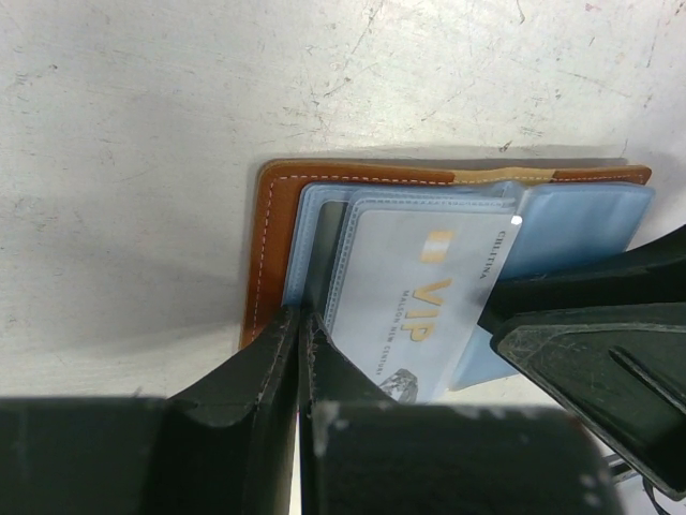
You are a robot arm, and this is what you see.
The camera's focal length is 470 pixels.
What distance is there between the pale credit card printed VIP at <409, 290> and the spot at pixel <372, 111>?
Roughly 59 millimeters.
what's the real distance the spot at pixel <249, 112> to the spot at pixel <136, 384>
Roughly 93 millimeters.
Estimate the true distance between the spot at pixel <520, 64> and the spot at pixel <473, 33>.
Roughly 22 millimeters.
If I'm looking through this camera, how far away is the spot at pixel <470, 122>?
Roughly 145 millimeters.
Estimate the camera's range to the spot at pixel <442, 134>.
Roughly 142 millimeters.
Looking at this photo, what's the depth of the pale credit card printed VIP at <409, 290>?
Roughly 155 millimeters.
